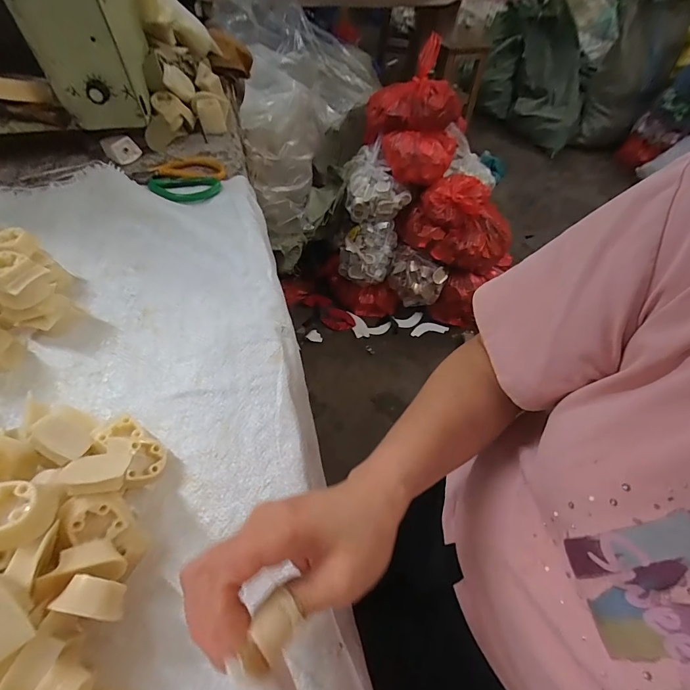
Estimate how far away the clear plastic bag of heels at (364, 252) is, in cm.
122.4
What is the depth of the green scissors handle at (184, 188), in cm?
51.9
